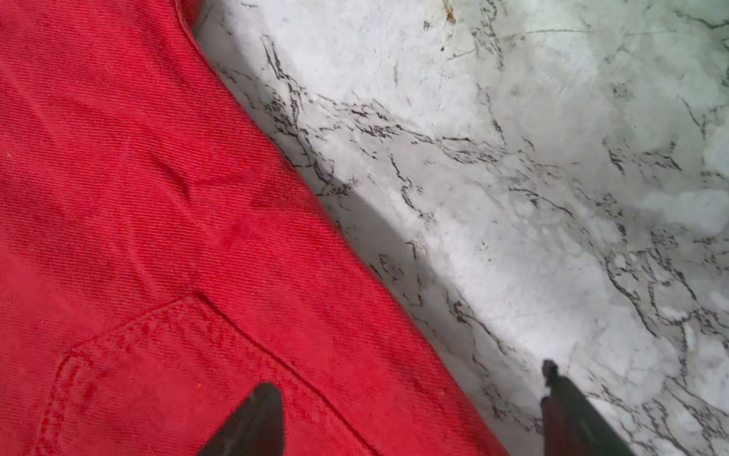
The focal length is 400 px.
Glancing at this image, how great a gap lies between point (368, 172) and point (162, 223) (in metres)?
0.09

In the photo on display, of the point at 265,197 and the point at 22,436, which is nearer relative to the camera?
the point at 265,197

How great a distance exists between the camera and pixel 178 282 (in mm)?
191

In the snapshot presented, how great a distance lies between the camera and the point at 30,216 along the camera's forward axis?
19.4 centimetres

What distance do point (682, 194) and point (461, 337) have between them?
116mm

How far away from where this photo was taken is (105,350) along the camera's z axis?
196 millimetres

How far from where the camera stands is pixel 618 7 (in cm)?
16.1

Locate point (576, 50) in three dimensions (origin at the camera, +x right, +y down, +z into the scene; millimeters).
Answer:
(97, -76, 166)

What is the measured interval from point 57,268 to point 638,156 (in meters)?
0.26

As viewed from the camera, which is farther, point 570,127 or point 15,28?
point 15,28

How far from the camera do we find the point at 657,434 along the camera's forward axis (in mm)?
173

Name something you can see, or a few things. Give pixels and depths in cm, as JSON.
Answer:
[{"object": "back pocket", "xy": [199, 415], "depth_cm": 19.5}]

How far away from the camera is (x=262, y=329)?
7.40 inches

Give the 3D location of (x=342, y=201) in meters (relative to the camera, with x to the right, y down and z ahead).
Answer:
(-0.009, -0.012, 0.187)

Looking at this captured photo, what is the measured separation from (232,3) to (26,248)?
13.5 cm

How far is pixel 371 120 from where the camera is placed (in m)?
0.18

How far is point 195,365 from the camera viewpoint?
0.632ft

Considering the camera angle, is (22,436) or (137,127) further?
(22,436)
